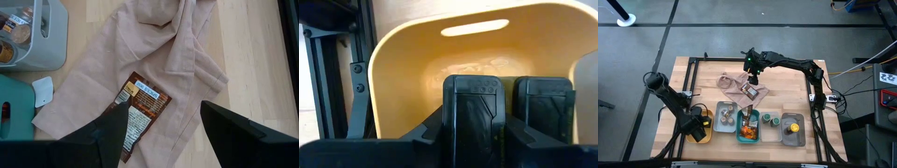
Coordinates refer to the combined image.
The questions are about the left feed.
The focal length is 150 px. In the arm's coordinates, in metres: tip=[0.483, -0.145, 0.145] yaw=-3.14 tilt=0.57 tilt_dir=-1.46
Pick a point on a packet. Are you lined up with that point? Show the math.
Packet: pixel (138, 109)
Spot straight below the gripper: (161, 112)
Offset right in the image ≈ -0.037 m
Offset up in the image ≈ 0.004 m
Image right, in the arm's axes = (cos(yaw), sin(yaw)) = (cos(-3.14), sin(-3.14)) = (-1.000, -0.002)
Image up, in the arm's axes = (-sin(yaw), cos(yaw)) = (0.002, -1.000)
Move = offset right × image right + offset up × image up = -0.037 × (-1.000, -0.002) + 0.004 × (0.002, -1.000) = (0.037, -0.004) m
Goal = tip + move = (0.483, -0.145) + (0.037, -0.004) = (0.520, -0.149) m
Length of the move = √(0.037² + (-0.004)²) = 0.037 m
Lined up (within 0.02 m)? 0.037 ≥ 0.02, so no
